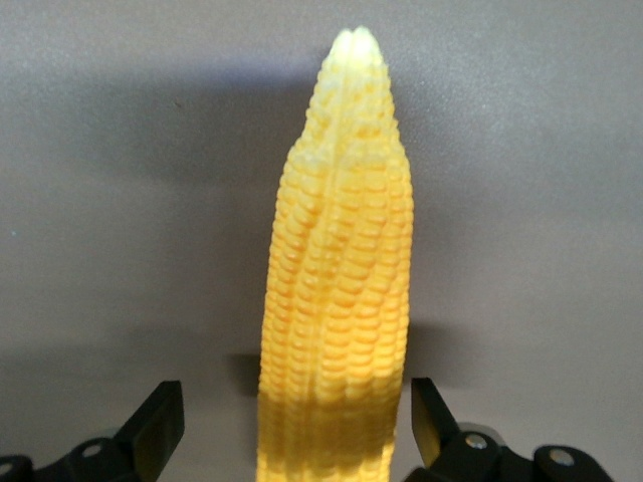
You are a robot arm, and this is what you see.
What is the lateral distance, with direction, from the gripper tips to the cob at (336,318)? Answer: 0.014 meters to the right
